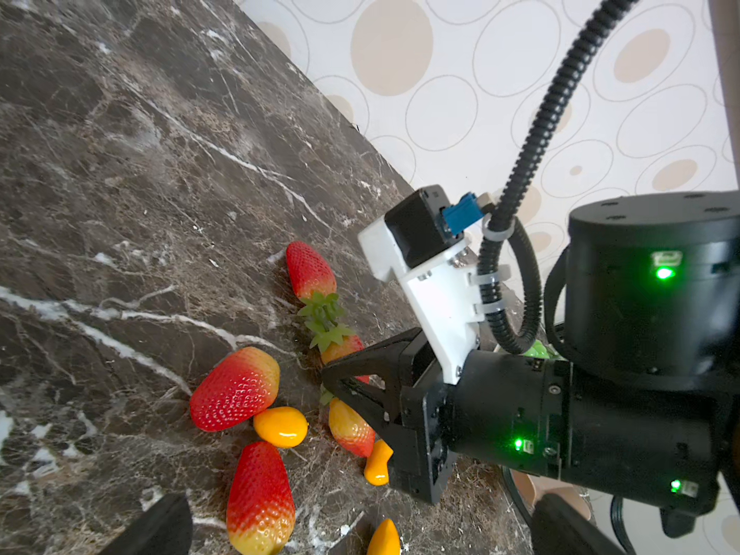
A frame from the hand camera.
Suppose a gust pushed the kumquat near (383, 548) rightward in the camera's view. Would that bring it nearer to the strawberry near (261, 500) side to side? No.
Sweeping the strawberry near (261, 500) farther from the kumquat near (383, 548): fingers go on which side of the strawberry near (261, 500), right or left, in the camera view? Right.
